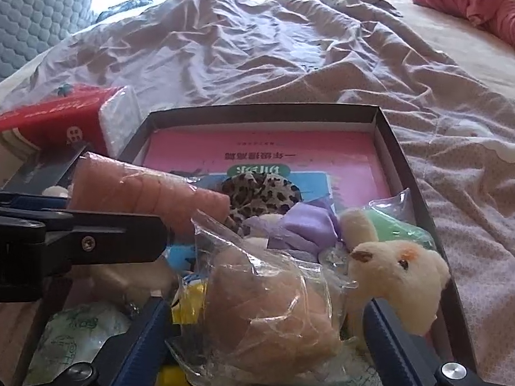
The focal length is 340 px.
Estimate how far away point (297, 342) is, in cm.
10.6
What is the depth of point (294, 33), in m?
0.61
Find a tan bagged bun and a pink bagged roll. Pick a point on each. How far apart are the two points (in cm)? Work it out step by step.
Tan bagged bun: pixel (266, 322), depth ≈ 10.7 cm
Pink bagged roll: pixel (105, 184), depth ≈ 15.0 cm
Gap in the image plane ≈ 9.1 cm
Depth gap = 15.0 − 10.7 = 4.3 cm
Distance = √(gap in the image plane² + depth gap²) = √(9.1² + 4.3²) = 10.1 cm
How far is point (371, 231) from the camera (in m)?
0.16
